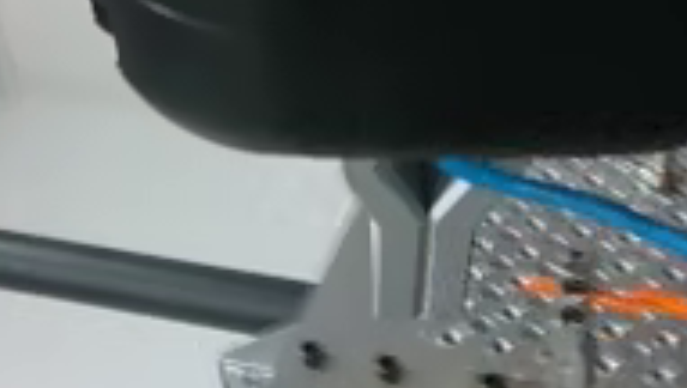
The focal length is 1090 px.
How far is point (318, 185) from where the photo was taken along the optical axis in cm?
169.8

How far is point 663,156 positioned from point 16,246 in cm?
31.5

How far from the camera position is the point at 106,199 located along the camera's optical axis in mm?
1700

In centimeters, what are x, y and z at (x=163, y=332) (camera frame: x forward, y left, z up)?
(146.5, 24.2, -18.7)

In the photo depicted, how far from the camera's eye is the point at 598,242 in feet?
1.556

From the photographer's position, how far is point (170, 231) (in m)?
1.626

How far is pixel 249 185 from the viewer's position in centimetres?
170.6

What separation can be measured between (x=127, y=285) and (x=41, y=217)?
3.982 feet

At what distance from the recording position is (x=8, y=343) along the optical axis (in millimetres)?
1471

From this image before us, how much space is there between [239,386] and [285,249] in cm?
113.4

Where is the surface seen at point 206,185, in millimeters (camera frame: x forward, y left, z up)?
(1712, 214, 14)

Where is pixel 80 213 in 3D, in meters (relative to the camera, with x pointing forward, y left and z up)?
(1.677, 0.404, -0.031)

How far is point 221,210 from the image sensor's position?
166.0 centimetres

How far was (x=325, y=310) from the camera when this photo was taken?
0.447 meters

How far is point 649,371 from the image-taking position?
0.413 meters

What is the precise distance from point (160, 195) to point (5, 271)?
1.168 meters
